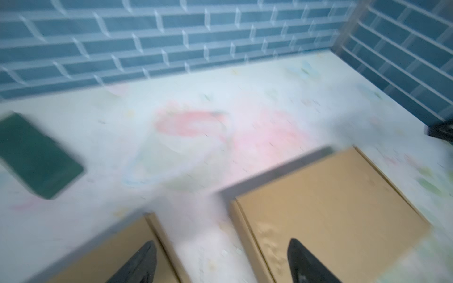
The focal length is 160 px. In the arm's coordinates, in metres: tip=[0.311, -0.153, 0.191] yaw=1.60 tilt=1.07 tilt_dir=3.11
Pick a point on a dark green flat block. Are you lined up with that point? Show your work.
Dark green flat block: at (36, 157)
Spot straight below the gripper: (207, 262)
Offset right in the image ≈ -0.294 m
Offset up in the image ≈ 0.143 m
Image right, in the arm's axes = (cos(yaw), sin(yaw)) = (cos(1.60), sin(1.60)) = (-0.029, 1.000)
Image up, in the arm's axes = (-sin(yaw), cos(yaw)) = (-1.000, -0.029)
Move = offset right * image right + offset up * image up = -0.294 * (-0.029, 1.000) + 0.143 * (-1.000, -0.029) = (-0.134, -0.298) m
Goal = tip + move = (0.311, -0.153) + (-0.134, -0.298) = (0.177, -0.451) m
Distance to move = sqrt((-0.134)^2 + (-0.298)^2) = 0.327 m
Lined up (within 0.02 m)? 0.327 >= 0.02, so no
